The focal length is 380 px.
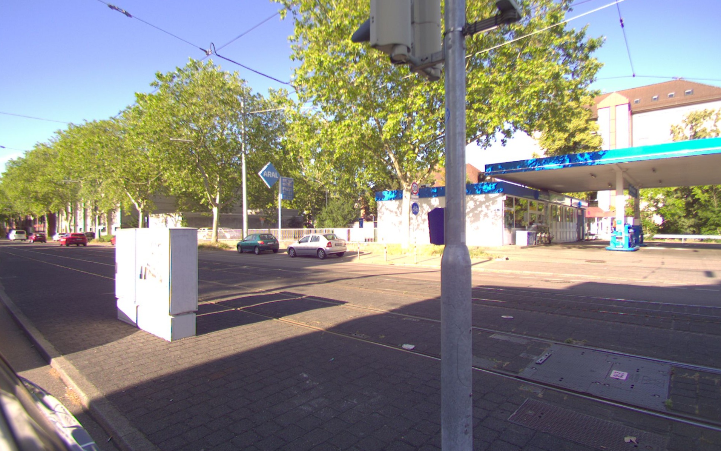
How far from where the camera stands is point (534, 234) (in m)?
24.4

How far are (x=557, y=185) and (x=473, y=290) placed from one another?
24.8m

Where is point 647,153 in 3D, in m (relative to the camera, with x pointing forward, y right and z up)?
(18.19, 13.73, 3.34)

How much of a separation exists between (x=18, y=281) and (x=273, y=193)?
42423 mm

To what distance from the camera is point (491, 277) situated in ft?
40.0

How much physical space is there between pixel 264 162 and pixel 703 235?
1731 inches

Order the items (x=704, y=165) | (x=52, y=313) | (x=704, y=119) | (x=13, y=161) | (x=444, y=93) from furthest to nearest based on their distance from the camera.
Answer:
(x=13, y=161) → (x=704, y=119) → (x=704, y=165) → (x=52, y=313) → (x=444, y=93)

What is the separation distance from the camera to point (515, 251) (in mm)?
20749

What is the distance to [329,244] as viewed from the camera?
21.0 metres

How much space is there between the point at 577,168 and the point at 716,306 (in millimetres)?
16512

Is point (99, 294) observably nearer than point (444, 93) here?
No

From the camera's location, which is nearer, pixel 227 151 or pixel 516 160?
pixel 516 160

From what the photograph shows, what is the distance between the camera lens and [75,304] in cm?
718

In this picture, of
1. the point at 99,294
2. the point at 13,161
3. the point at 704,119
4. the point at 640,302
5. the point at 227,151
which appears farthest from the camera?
the point at 13,161

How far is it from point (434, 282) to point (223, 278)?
5.98 metres

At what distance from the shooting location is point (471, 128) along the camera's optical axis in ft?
6.41

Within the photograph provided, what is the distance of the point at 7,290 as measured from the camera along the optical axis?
9.25 m

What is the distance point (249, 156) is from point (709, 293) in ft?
109

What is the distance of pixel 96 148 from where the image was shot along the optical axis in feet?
130

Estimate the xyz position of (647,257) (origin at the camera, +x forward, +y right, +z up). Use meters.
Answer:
(17.01, 12.81, -1.37)

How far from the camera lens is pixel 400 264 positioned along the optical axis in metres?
17.8

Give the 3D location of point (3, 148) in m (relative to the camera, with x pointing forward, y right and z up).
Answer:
(19.07, -18.37, 3.84)

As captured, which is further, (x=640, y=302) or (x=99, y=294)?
(x=99, y=294)
